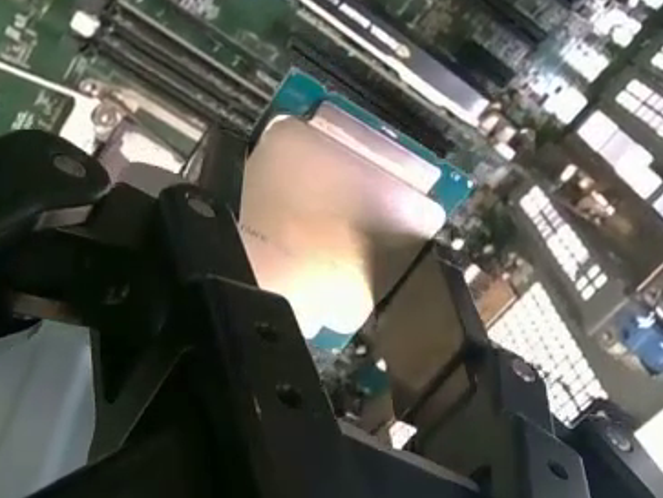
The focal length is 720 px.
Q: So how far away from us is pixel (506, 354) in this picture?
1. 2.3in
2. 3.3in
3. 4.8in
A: 3
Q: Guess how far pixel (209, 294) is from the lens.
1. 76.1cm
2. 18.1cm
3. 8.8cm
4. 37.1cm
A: 3
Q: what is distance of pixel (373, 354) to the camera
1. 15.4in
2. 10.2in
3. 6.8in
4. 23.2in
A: 1
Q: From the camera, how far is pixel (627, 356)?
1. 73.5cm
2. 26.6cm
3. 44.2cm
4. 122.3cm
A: 2
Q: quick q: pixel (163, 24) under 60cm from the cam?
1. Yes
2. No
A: 1
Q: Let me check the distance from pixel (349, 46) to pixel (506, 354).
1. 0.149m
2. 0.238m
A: 1
